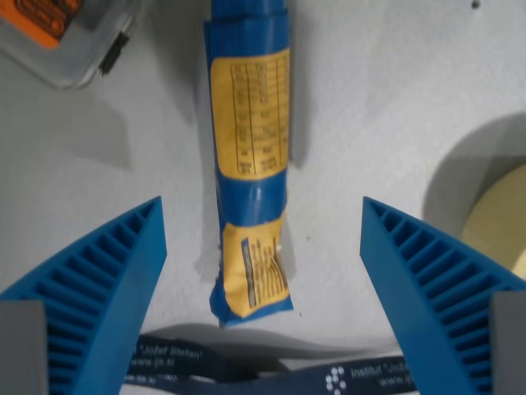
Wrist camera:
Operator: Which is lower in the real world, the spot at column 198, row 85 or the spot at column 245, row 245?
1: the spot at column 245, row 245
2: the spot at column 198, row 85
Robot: 2
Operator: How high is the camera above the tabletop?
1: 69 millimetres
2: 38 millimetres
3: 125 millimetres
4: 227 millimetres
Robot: 4
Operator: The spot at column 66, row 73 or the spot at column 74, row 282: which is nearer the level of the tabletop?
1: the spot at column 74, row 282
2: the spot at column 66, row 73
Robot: 2
